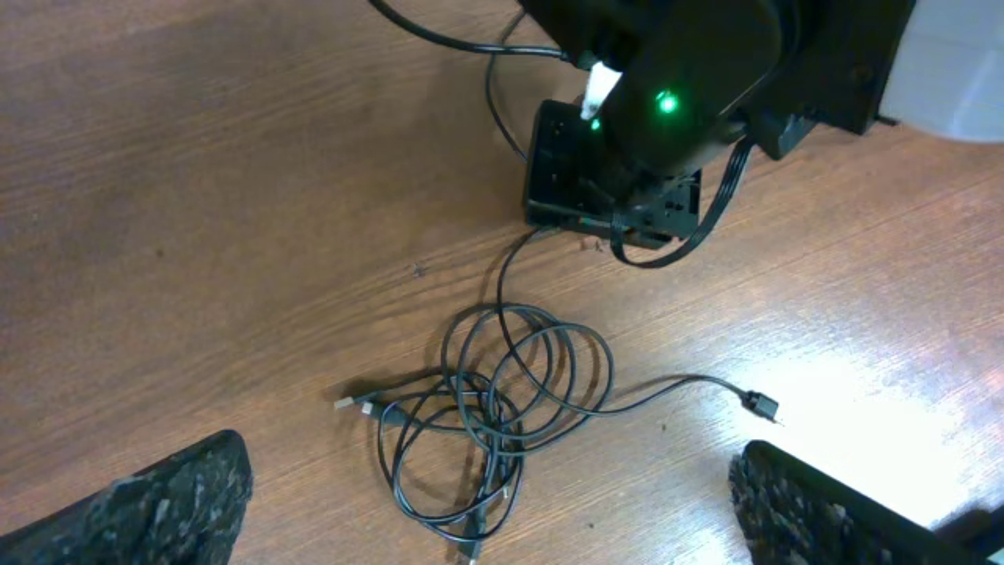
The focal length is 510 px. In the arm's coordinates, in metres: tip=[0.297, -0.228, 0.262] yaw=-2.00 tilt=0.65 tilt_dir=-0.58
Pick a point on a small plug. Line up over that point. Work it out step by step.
Small plug: pixel (761, 405)
Going straight down, the gripper lands at: (456, 402)
Offset right in the picture ≈ 0.233 m
Offset up in the picture ≈ -0.001 m
Picture right, in the arm's axes = (cos(yaw), sin(yaw)) = (cos(-2.00), sin(-2.00)) = (-0.416, -0.909)
Picture up, in the arm's axes = (-sin(yaw), cos(yaw)) = (0.909, -0.416)
Move = offset right × picture right + offset up × picture up = 0.233 × (-0.416, -0.909) + (-0.001) × (0.909, -0.416) = (-0.098, -0.211) m
New position = tip + move = (0.297, -0.228) + (-0.098, -0.211) = (0.199, -0.439) m
Length of the move = √((-0.098)² + (-0.211)²) = 0.233 m
Lined up to begin with (within 0.02 m)? 0.233 ≥ 0.02, so no
